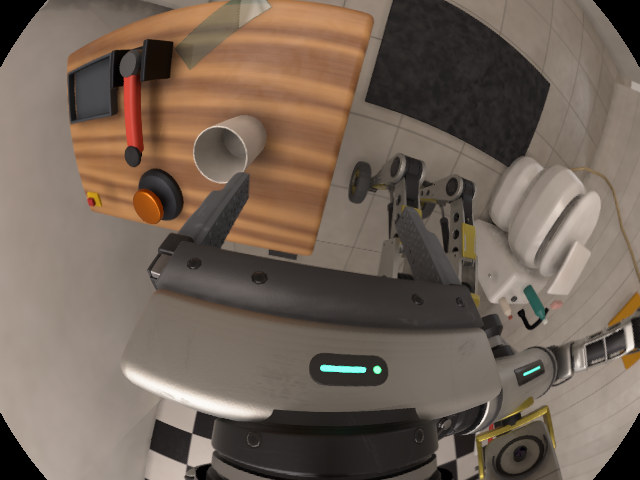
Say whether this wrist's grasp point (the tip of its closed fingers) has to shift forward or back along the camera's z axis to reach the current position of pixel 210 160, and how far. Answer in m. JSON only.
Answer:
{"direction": "forward", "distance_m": 0.090}

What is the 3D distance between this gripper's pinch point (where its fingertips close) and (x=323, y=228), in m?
1.19

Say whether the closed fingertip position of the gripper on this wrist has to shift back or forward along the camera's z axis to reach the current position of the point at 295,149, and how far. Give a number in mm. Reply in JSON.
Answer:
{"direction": "forward", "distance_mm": 137}

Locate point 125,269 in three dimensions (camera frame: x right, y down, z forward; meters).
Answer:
(-0.895, 0.136, 0.721)

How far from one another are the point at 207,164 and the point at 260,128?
8.2cm

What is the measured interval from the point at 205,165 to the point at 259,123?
91mm

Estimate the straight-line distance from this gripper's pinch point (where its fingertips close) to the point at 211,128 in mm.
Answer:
169

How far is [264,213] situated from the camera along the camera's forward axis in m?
0.36

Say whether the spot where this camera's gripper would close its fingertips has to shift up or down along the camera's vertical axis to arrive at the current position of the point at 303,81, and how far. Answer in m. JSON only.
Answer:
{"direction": "up", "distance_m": 0.172}

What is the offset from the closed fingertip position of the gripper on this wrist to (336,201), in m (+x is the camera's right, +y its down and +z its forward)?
(0.087, -0.189, 1.067)

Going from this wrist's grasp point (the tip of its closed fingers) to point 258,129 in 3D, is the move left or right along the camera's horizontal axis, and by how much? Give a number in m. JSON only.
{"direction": "left", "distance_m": 0.083}

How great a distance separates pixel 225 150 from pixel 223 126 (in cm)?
9.6

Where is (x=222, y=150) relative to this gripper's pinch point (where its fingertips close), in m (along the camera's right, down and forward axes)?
(-0.142, -0.098, 0.119)

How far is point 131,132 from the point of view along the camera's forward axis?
0.664ft

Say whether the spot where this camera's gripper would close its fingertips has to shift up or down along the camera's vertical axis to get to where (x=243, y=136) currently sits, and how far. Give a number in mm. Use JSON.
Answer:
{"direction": "up", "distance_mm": 81}

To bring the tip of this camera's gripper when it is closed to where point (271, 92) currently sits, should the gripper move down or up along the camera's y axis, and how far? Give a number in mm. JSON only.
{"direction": "up", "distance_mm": 164}

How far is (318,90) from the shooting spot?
23.3 centimetres

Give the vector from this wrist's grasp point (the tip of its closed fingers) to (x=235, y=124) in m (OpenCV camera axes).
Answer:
(-0.098, -0.099, 0.055)

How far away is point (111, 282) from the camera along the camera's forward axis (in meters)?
0.62

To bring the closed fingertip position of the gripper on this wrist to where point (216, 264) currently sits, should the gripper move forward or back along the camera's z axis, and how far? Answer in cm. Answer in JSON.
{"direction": "back", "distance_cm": 9.0}
